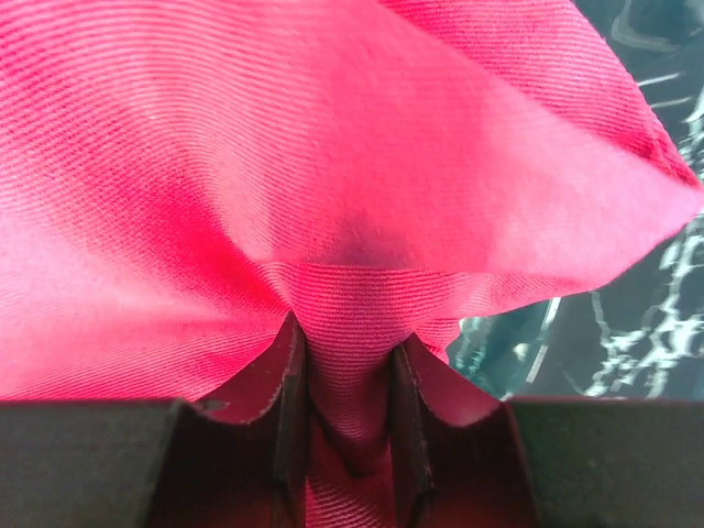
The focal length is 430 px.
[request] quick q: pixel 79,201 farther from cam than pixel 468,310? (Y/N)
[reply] N.
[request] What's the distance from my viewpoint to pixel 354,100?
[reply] About 4.3 in.
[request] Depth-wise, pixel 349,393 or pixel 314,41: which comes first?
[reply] Pixel 314,41.
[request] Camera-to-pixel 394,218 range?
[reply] About 4.7 in.
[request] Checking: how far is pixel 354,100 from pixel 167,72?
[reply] About 1.8 in.
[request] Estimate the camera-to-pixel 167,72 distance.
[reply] About 3.9 in.
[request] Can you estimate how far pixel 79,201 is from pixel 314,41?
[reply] About 3.0 in.
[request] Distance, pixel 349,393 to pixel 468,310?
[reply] About 2.1 in.
